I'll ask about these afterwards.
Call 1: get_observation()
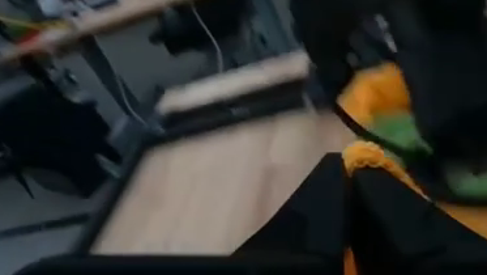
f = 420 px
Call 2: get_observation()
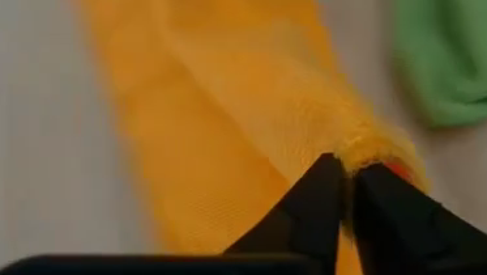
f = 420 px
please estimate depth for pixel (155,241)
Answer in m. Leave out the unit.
0.23

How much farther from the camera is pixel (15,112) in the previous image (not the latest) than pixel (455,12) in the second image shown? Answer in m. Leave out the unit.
2.00

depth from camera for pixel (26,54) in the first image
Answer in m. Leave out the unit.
2.37

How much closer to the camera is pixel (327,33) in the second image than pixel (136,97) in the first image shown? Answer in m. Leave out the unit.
2.62

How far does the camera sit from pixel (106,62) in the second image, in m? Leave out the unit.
0.27

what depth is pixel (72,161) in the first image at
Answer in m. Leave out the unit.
2.39

